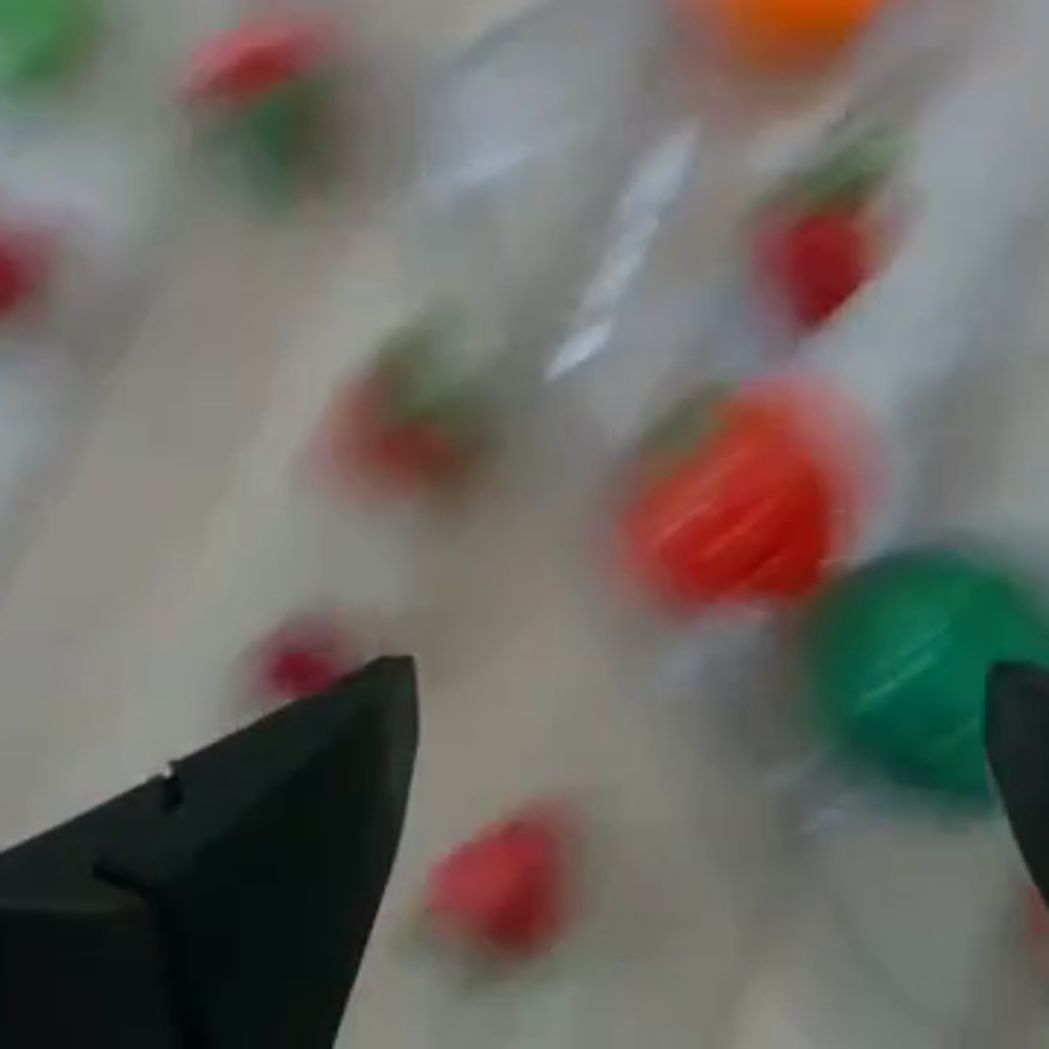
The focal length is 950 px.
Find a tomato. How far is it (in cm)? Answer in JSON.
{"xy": [738, 496], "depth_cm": 19.2}
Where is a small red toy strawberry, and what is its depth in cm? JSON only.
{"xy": [499, 893], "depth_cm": 20.7}
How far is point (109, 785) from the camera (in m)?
0.233
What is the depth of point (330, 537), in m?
0.241
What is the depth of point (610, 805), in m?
0.238
